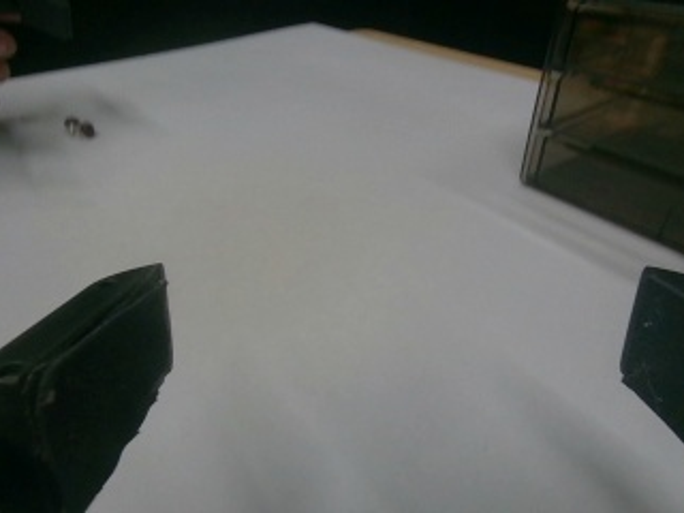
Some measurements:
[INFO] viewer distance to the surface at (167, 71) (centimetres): 49.5
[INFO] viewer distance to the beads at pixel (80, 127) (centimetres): 36.3
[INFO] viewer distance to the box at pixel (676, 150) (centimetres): 20.7
